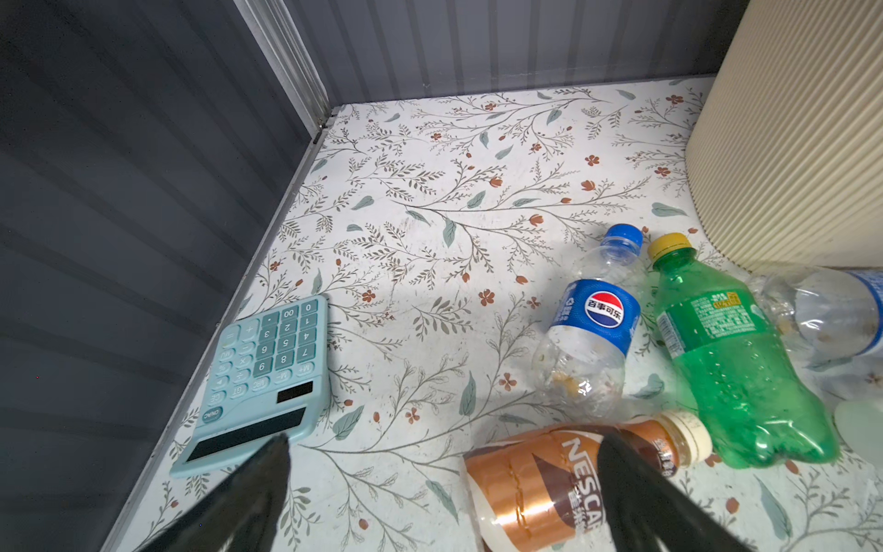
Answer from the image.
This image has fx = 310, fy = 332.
<question>Relative to the calculator, does the brown bottle near (531, 476) belong to the foreground or the background of the shot?</question>
<answer>the foreground</answer>
<question>If the green bottle near (765, 418) were put where the calculator is and the calculator where the green bottle near (765, 418) is, would the calculator be moving away from the camera?</question>
<answer>no</answer>
<question>If a scanner bar swept this photo starting at its right side, which would it pass over later, the green bottle near (765, 418) or the calculator?</question>
<answer>the calculator</answer>
<question>If the arm is centered on the green bottle near (765, 418) and needs to be centered on the calculator, does it move right or left in the camera view?</question>
<answer>left</answer>
<question>Would rotating the camera to the right push the Pepsi bottle near (577, 370) further from the centre of view?</question>
<answer>no</answer>
<question>Should a hand pushing the brown bottle near (531, 476) toward the gripper rest on its right side, camera's view?</question>
<answer>yes</answer>
